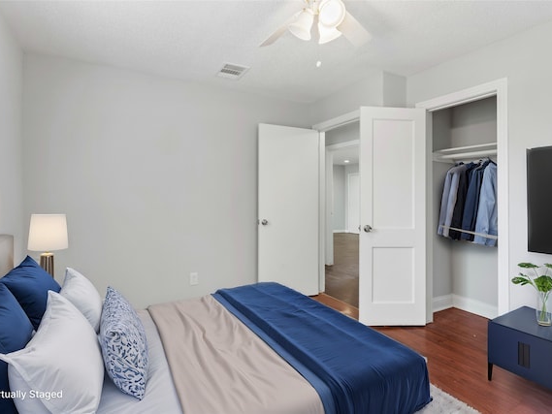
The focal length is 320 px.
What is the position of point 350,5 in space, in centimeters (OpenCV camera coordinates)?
(49, -132, 207)

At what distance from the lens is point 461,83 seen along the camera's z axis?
2.81m

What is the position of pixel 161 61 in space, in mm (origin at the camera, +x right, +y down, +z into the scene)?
(-1057, -1346, 2976)

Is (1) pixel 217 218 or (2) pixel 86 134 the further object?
(1) pixel 217 218

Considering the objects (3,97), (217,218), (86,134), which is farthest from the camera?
(217,218)

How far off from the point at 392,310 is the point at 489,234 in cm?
123

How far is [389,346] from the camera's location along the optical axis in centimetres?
152

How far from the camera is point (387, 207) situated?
3.12 m

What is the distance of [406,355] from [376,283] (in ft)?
5.73

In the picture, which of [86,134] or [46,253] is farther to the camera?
[86,134]

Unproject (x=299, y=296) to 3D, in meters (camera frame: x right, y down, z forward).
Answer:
(0.17, 0.63, 2.24)

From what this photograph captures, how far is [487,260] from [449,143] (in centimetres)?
139

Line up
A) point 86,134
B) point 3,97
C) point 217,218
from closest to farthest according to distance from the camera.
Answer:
1. point 3,97
2. point 86,134
3. point 217,218

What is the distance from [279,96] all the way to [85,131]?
7.05 feet

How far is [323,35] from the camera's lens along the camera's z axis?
6.72 feet

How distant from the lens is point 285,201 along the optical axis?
12.8ft

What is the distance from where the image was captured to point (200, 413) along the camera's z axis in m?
1.09

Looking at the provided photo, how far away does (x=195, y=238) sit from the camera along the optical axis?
139 inches

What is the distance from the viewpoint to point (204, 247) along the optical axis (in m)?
3.57

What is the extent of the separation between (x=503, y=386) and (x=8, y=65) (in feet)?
13.5

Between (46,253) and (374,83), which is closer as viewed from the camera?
(46,253)

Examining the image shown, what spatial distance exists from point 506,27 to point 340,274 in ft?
12.6

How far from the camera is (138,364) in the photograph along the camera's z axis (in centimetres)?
127
